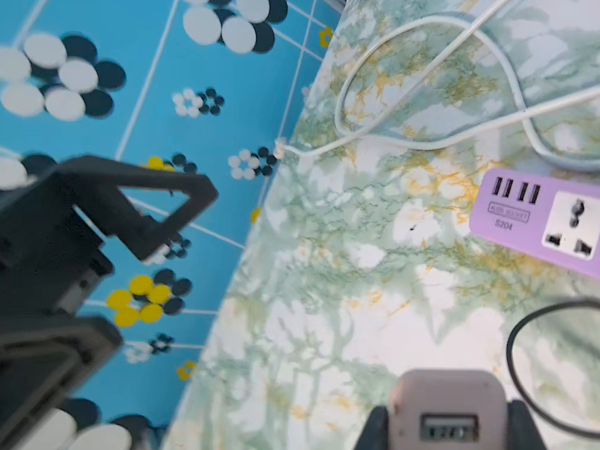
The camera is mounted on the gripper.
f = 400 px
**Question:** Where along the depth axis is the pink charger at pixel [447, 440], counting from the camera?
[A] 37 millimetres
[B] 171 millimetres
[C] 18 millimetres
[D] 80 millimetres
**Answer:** D

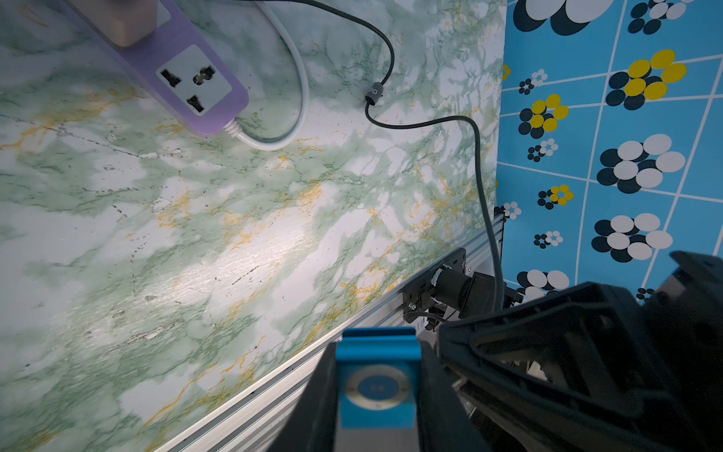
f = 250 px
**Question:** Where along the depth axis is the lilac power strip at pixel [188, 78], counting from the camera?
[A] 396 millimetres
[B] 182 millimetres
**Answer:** B

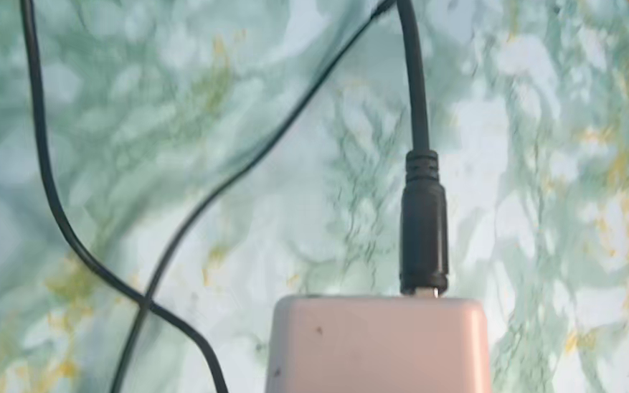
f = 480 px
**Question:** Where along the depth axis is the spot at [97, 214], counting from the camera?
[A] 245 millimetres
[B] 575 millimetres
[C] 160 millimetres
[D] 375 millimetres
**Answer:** A

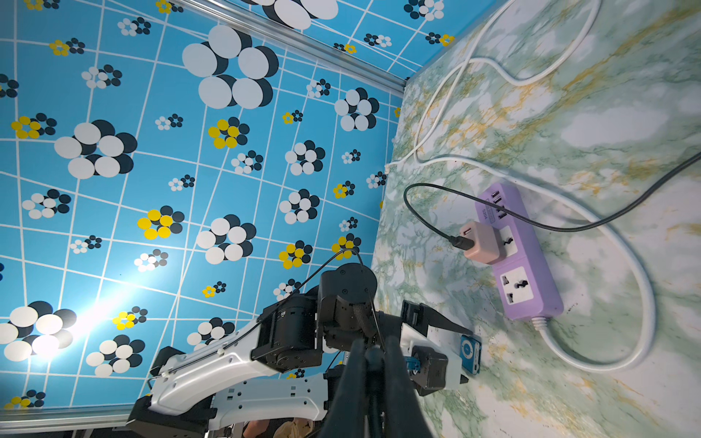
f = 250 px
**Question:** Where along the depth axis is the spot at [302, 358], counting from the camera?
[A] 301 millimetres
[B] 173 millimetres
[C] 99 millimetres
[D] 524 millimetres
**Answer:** A

